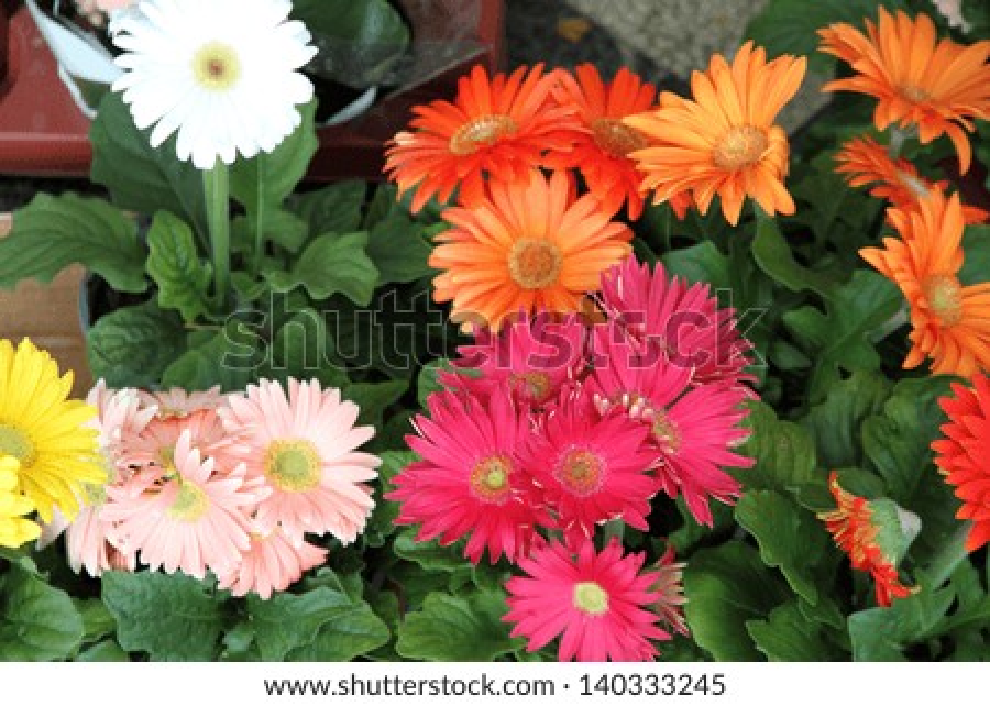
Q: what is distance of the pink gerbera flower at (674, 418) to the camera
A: approximately 70 centimeters
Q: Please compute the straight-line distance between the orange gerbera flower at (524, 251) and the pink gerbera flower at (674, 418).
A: approximately 12 centimeters
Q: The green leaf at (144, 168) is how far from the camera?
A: approximately 89 centimeters
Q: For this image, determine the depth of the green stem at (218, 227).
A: approximately 84 centimeters
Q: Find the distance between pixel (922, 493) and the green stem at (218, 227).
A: approximately 31 centimeters
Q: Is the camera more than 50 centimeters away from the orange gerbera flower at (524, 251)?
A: yes
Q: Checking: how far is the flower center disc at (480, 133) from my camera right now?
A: approximately 79 centimeters
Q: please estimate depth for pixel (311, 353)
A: approximately 83 centimeters
